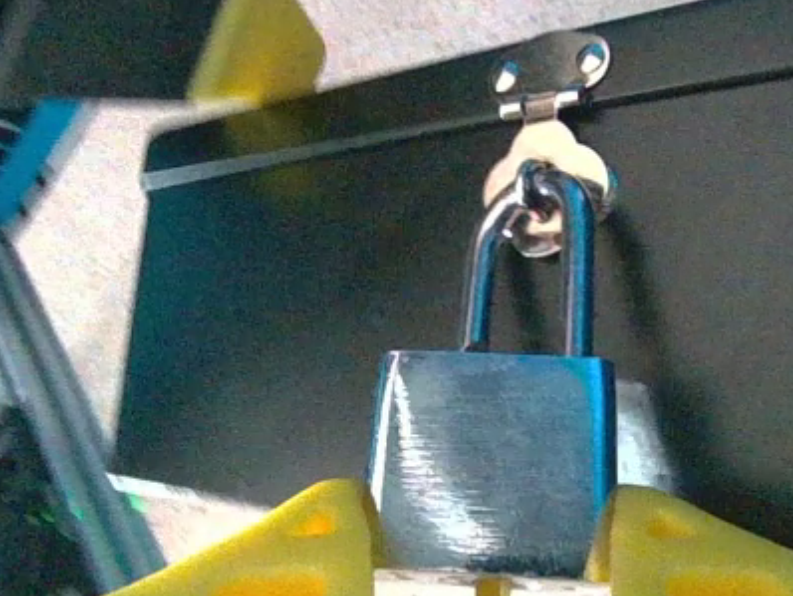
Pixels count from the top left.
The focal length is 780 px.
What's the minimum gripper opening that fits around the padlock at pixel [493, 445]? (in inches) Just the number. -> 1.1
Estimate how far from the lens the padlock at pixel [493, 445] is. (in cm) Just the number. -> 8.9
